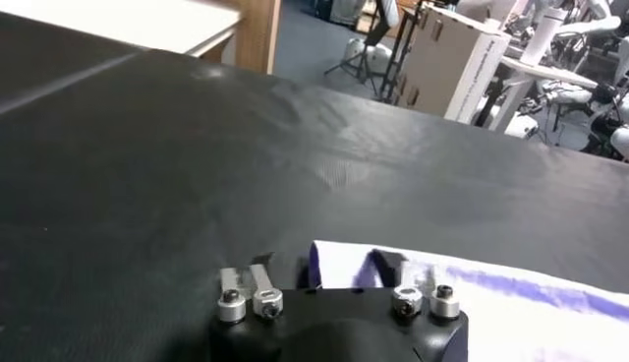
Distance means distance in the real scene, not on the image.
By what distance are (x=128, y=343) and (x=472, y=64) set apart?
1268mm

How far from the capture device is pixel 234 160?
1.047ft

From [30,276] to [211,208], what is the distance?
0.115m

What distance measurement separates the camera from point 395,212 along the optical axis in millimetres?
306

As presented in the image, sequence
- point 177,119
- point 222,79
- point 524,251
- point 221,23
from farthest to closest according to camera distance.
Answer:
point 221,23 → point 222,79 → point 177,119 → point 524,251

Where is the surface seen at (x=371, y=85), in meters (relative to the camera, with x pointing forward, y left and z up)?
(3.283, -0.578, 0.983)

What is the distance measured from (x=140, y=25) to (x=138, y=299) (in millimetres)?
640

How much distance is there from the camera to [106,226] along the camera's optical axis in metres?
0.222

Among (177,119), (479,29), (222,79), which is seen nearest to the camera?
(177,119)

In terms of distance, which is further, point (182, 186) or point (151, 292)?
point (182, 186)

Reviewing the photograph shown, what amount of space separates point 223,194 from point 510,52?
4.814ft

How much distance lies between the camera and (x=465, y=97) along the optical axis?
120.0cm

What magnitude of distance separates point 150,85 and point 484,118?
2.304 meters

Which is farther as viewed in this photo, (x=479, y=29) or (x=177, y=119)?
(x=479, y=29)

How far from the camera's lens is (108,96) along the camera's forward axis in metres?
0.367

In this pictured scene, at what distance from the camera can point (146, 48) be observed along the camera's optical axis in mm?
510

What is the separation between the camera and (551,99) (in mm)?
1901

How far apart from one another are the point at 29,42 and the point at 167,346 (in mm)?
497

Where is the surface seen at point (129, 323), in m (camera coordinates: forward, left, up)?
(0.174, 0.101, -0.077)

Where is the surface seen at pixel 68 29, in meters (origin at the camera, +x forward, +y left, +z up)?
(0.507, 0.392, 0.242)

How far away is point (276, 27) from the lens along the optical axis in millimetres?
937

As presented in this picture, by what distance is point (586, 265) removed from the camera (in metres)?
0.306

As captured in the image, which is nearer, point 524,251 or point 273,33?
point 524,251
